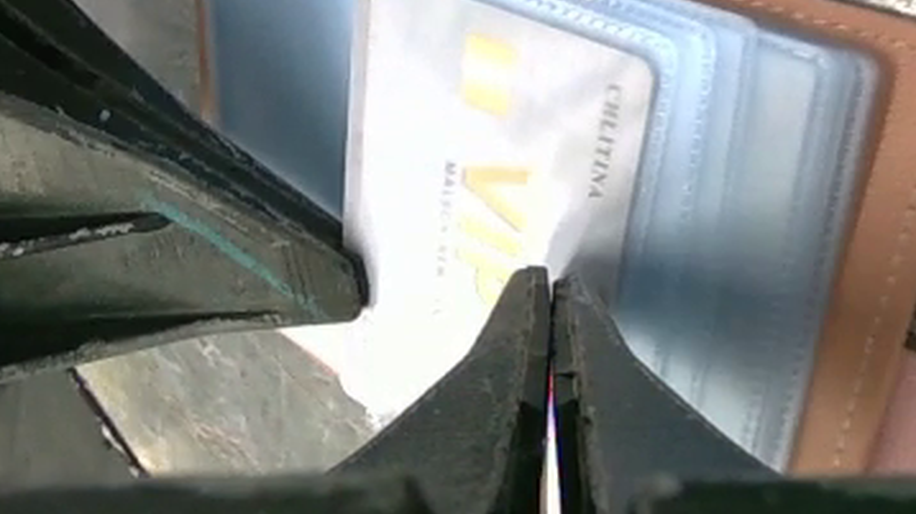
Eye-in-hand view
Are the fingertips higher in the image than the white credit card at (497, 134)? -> no
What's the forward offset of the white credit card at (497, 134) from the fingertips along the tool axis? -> about 0.022 meters
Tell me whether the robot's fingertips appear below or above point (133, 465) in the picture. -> above
